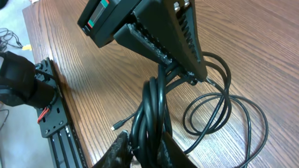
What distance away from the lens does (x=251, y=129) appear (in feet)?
0.943

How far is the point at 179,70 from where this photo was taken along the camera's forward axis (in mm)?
119

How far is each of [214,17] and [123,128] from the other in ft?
1.256

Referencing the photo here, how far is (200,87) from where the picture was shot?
34.4cm

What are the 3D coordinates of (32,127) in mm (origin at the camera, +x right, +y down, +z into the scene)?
(-1093, 416, 1418)

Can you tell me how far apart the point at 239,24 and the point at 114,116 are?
0.394 m

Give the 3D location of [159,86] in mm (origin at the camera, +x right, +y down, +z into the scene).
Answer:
(7, 2, 96)

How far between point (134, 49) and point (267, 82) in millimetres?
332

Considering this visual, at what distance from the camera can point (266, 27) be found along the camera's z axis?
37.2 centimetres

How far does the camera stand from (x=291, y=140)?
26.8 cm

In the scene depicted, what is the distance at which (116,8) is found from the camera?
0.323 ft

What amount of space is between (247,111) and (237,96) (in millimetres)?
34

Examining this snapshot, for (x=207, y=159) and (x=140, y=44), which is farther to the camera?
(x=207, y=159)

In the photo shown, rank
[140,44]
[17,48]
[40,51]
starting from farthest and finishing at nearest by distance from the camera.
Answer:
[17,48] → [40,51] → [140,44]

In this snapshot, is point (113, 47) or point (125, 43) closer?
point (125, 43)

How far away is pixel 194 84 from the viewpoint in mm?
132

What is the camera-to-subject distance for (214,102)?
0.323 metres
